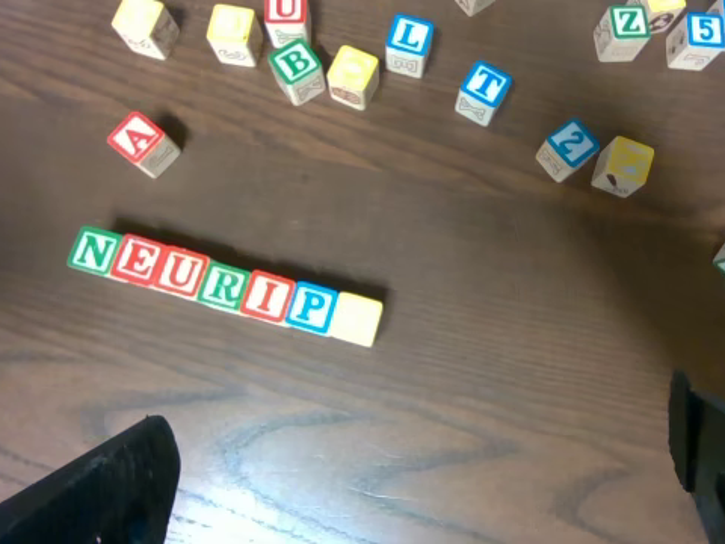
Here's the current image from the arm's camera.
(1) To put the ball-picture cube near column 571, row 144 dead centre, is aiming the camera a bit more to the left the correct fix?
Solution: No.
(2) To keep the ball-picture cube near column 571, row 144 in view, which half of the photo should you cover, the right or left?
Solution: Left.
